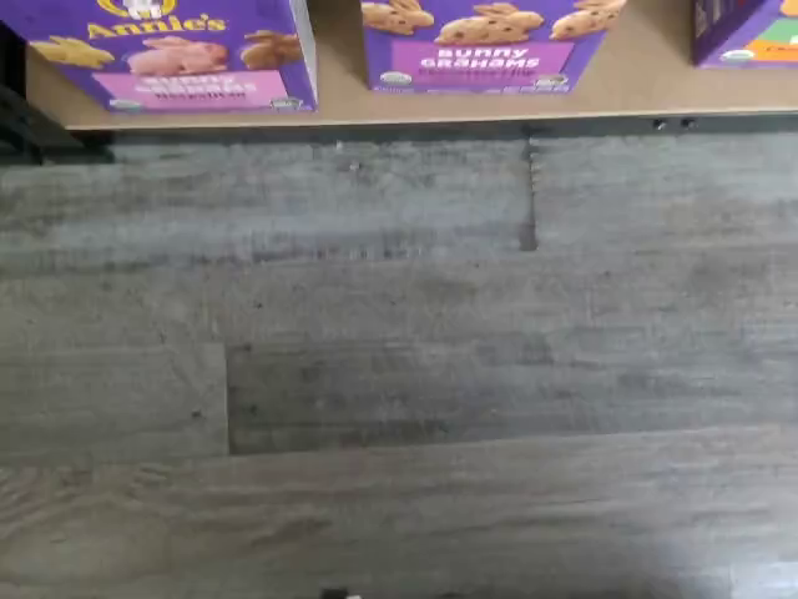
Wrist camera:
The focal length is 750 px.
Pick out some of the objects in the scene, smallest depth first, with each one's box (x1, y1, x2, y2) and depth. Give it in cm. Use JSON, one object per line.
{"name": "purple cracker box", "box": [0, 0, 318, 112], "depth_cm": 40.2}
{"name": "purple cracker box", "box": [362, 0, 626, 95], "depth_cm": 44.0}
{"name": "purple cracker box", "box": [693, 0, 798, 69], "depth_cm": 46.2}

